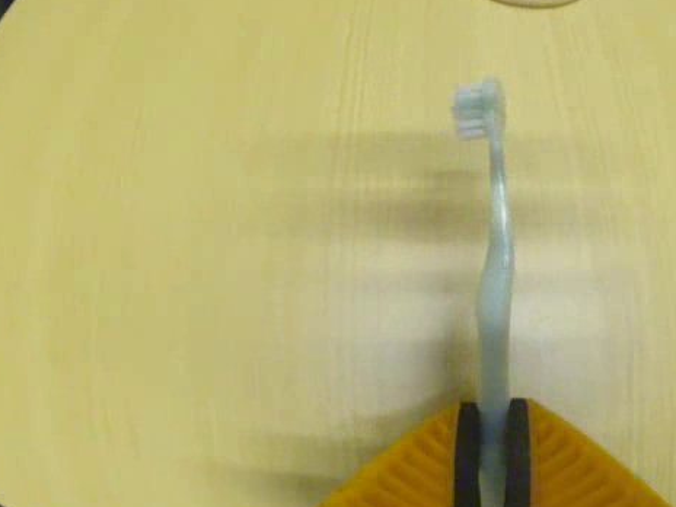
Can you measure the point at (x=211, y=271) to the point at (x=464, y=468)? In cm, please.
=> approximately 17.1cm
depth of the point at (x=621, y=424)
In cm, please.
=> approximately 17.6cm
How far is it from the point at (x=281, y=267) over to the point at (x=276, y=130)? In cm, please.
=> approximately 8.4cm
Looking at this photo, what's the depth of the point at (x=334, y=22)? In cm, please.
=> approximately 25.8cm
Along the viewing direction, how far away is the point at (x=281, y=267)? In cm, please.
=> approximately 22.9cm
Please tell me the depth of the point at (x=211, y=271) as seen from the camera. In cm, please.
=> approximately 23.8cm
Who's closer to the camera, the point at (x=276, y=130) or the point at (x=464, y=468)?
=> the point at (x=464, y=468)
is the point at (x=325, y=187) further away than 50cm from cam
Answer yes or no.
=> no
